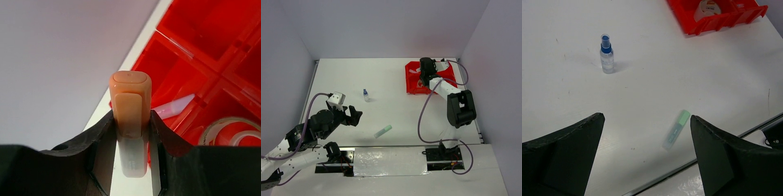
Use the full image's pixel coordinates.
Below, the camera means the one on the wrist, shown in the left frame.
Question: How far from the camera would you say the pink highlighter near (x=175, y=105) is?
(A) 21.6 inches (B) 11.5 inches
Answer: B

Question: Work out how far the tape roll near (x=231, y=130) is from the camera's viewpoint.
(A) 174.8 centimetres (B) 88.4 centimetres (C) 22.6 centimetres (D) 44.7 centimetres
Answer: C

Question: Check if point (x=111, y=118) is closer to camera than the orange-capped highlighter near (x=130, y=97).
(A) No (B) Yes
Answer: A

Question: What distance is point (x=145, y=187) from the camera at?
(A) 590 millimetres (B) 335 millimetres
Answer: B

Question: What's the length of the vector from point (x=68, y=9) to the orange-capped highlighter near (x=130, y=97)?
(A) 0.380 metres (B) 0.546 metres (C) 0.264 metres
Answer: C

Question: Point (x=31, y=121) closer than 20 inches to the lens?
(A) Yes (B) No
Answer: A

